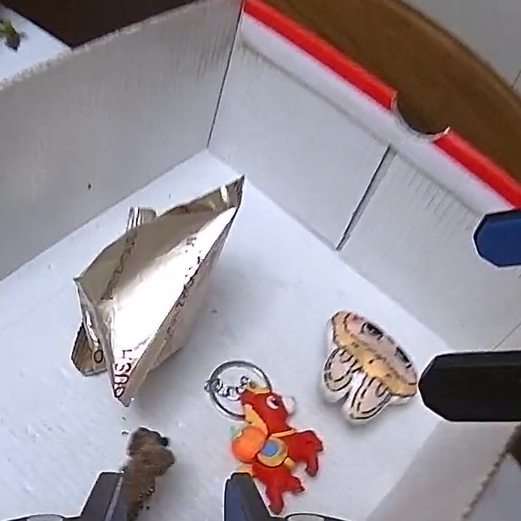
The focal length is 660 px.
Query: If the cream charm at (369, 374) were pushed a little toward the right edge of the frame, would it get farther from the centre?
Result: Yes
Query: If this photo were rotated 360 degrees, which side would the cream charm be on, right or left?
Result: Right
